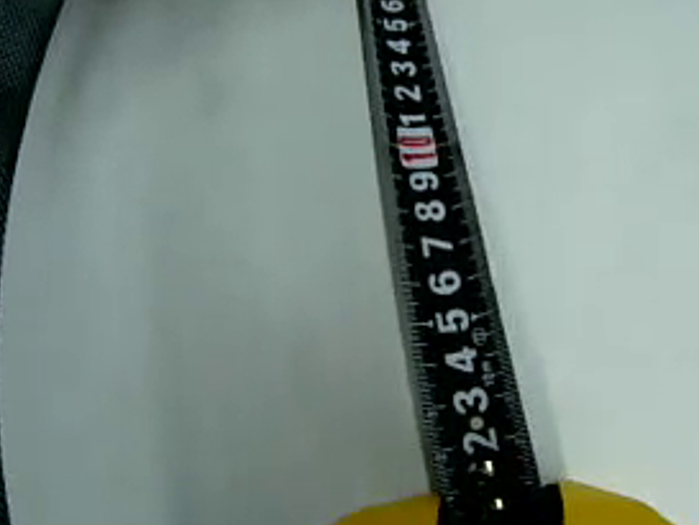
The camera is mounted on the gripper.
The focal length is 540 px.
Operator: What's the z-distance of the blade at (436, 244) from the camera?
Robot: 12.7 cm
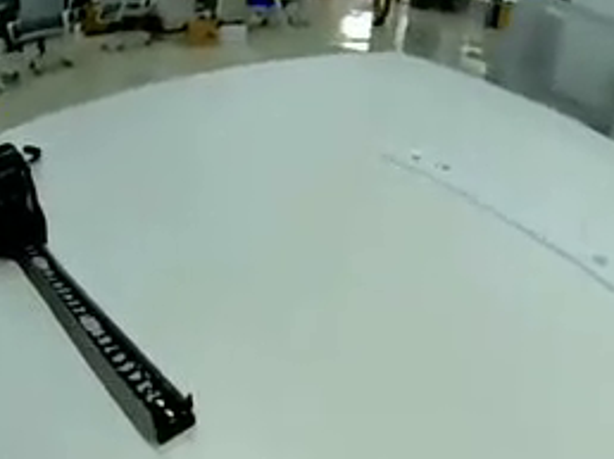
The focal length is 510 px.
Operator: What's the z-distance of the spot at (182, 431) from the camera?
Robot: 24.2 cm
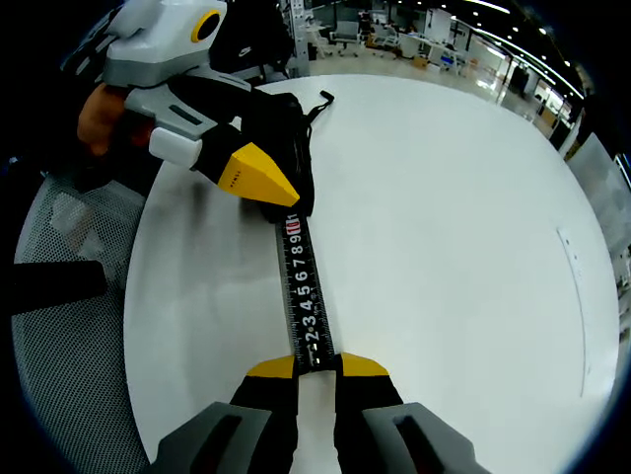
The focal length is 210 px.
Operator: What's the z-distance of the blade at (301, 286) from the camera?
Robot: 12.3 cm
